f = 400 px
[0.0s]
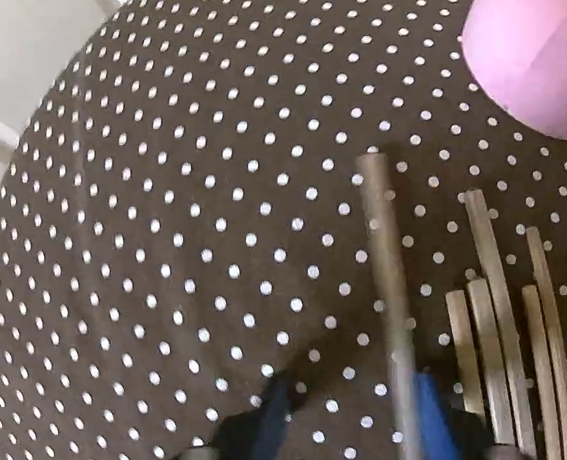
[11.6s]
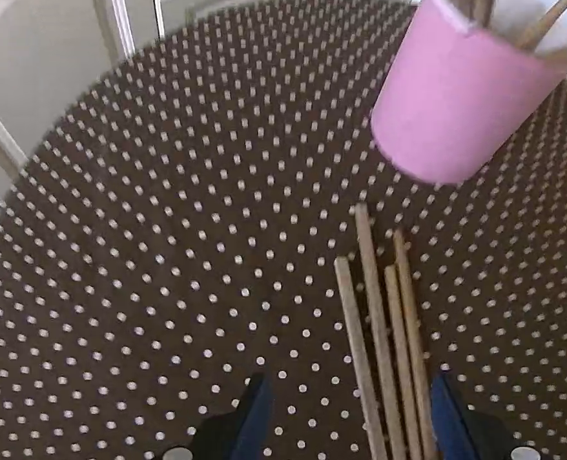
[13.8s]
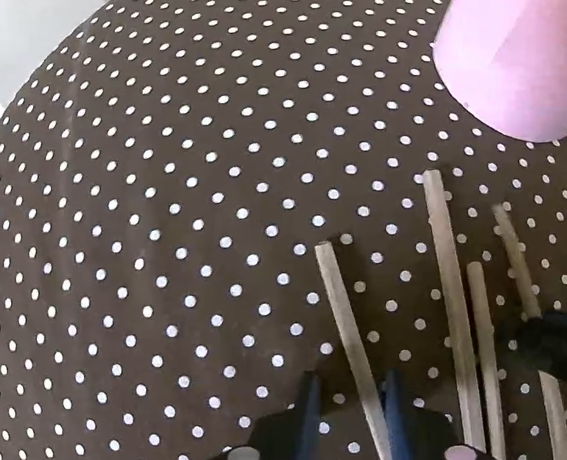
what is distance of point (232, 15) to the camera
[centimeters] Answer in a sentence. Its depth is about 17.1 centimeters.
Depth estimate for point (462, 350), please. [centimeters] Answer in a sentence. The depth is 11.4 centimeters.
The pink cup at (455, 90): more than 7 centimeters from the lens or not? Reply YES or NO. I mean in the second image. YES
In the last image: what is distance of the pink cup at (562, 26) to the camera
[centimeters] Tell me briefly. Around 8.7 centimeters.
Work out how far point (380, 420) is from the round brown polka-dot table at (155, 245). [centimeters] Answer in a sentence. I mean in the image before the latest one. The distance is about 14.2 centimeters.
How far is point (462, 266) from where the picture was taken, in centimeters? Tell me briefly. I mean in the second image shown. Maybe 20.6 centimeters.
